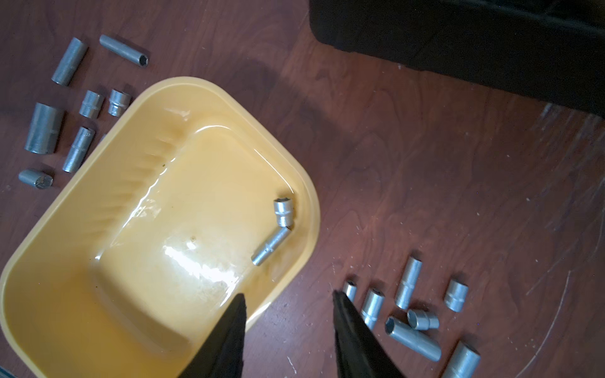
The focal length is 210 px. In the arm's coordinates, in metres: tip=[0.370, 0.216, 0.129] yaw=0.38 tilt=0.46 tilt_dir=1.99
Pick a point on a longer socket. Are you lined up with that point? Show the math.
Longer socket: pixel (271, 245)
Spot straight below the gripper: (297, 263)
Error right in the picture ≈ -0.025 m
Error up in the picture ≈ -0.003 m
Picture right, in the arm's axes = (cos(yaw), sin(yaw)) = (cos(0.38), sin(0.38)) = (0.929, 0.371)
Picture up, in the arm's axes = (-sin(yaw), cos(yaw)) = (-0.371, 0.929)
Move = error right × picture right + error up × picture up = -0.025 × (0.929, 0.371) + (-0.003) × (-0.371, 0.929) = (-0.022, -0.012) m
New position = tip + move = (0.370, 0.216) + (-0.022, -0.012) = (0.348, 0.204) m
Length of the move = √((-0.022)² + (-0.012)²) = 0.025 m
Lined up (within 0.02 m)? 0.025 ≥ 0.02, so no
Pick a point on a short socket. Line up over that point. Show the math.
Short socket: pixel (283, 213)
Spot straight below the gripper: (297, 263)
Error right in the picture ≈ -0.013 m
Error up in the picture ≈ 0.028 m
Picture right, in the arm's axes = (cos(yaw), sin(yaw)) = (cos(0.38), sin(0.38)) = (0.929, 0.371)
Picture up, in the arm's axes = (-sin(yaw), cos(yaw)) = (-0.371, 0.929)
Move = error right × picture right + error up × picture up = -0.013 × (0.929, 0.371) + 0.028 × (-0.371, 0.929) = (-0.022, 0.021) m
New position = tip + move = (0.370, 0.216) + (-0.022, 0.021) = (0.348, 0.237) m
Length of the move = √((-0.022)² + 0.021²) = 0.030 m
Lined up already (within 0.02 m)? 0.030 ≥ 0.02, so no
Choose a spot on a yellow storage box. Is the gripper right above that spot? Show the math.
Yellow storage box: pixel (129, 148)
Spot straight below the gripper: (297, 263)
Error right in the picture ≈ -0.138 m
Error up in the picture ≈ 0.079 m
Picture right, in the arm's axes = (cos(yaw), sin(yaw)) = (cos(0.38), sin(0.38)) = (0.929, 0.371)
Picture up, in the arm's axes = (-sin(yaw), cos(yaw)) = (-0.371, 0.929)
Move = error right × picture right + error up × picture up = -0.138 × (0.929, 0.371) + 0.079 × (-0.371, 0.929) = (-0.158, 0.022) m
New position = tip + move = (0.370, 0.216) + (-0.158, 0.022) = (0.212, 0.238) m
Length of the move = √((-0.158)² + 0.022²) = 0.160 m
Lined up (within 0.02 m)? 0.160 ≥ 0.02, so no
